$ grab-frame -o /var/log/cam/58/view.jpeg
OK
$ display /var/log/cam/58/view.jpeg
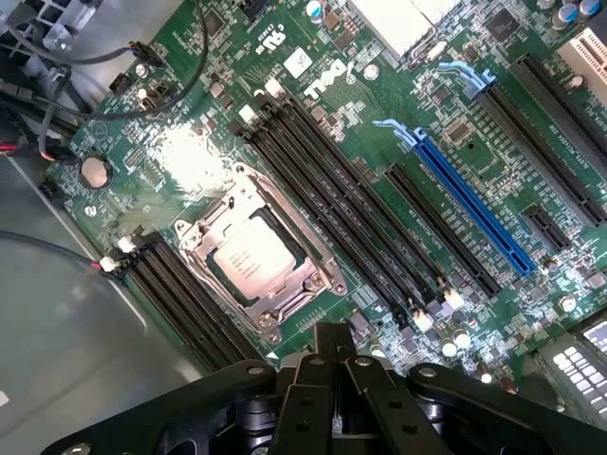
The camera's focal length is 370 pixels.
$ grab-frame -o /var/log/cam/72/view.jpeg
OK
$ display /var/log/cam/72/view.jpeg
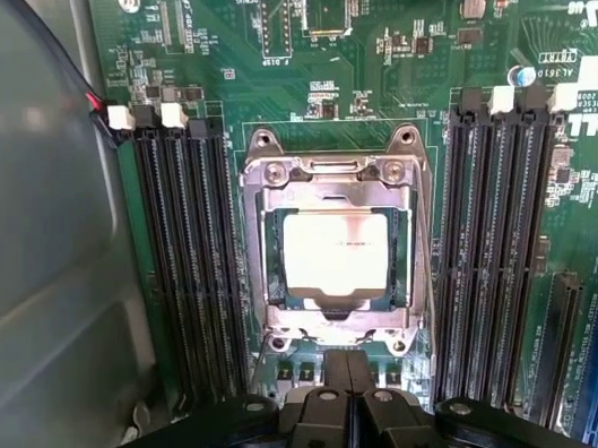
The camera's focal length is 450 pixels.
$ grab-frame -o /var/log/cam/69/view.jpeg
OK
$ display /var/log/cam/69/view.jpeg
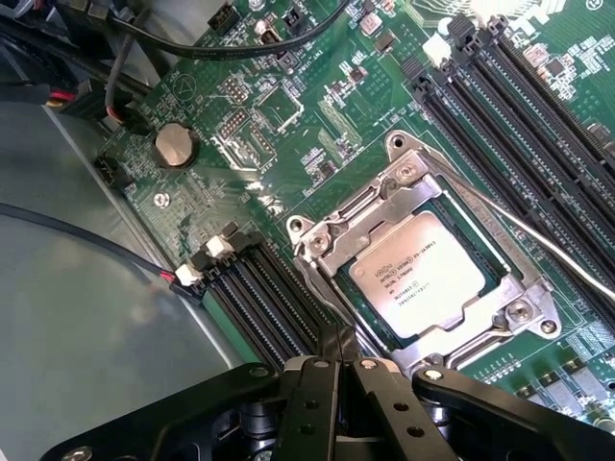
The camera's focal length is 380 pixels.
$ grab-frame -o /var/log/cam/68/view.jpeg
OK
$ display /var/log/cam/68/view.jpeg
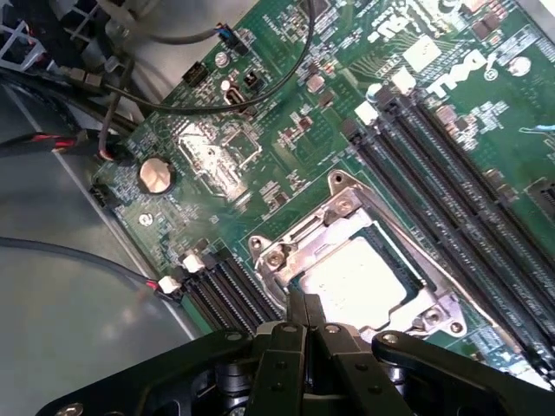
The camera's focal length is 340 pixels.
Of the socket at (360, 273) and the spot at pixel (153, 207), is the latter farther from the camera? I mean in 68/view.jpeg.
yes
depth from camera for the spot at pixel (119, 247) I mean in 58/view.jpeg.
23.8 centimetres
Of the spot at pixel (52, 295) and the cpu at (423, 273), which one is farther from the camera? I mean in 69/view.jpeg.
the cpu at (423, 273)
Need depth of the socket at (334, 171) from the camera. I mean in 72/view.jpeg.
17.4 centimetres
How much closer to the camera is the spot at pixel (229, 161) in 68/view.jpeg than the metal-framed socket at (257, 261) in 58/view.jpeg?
4.1 centimetres
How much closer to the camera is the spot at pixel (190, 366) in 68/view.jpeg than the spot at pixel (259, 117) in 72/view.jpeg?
8.7 centimetres
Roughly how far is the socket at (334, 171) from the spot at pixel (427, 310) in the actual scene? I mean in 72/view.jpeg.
7.5 centimetres
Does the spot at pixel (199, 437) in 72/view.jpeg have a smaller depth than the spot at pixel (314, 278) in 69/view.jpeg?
yes
